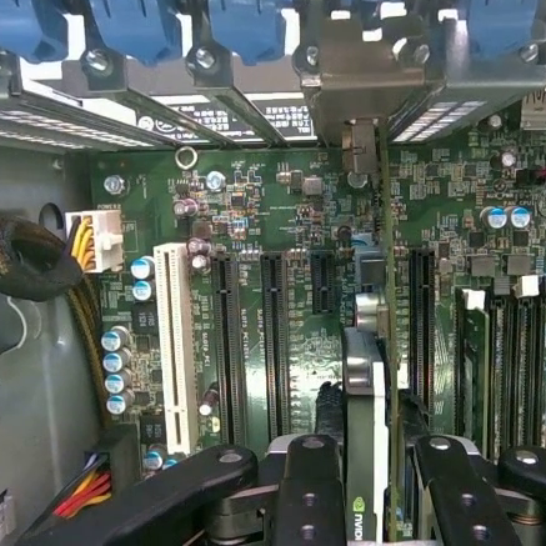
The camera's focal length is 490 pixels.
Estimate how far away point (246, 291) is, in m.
0.21
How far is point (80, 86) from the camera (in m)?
0.10
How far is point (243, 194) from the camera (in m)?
0.20
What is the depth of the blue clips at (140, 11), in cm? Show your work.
Physical size: about 1.3 cm
Edges: (95, 21), (174, 4)
Size in pixels = sqrt((174 - 95)^2 + (21 - 4)^2) = 81 px
Depth = focal length * physical size / size in pixels = 490 * 1.3 / 81 = 7.9 cm
